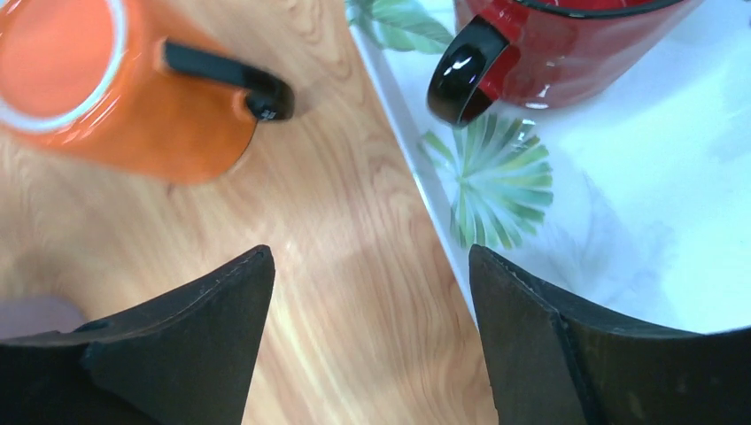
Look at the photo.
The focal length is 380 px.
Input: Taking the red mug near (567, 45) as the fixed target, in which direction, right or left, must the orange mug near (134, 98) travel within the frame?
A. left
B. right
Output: B
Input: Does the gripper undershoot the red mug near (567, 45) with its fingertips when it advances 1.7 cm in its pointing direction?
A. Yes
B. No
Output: A
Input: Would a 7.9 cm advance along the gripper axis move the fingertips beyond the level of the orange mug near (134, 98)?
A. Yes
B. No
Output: A
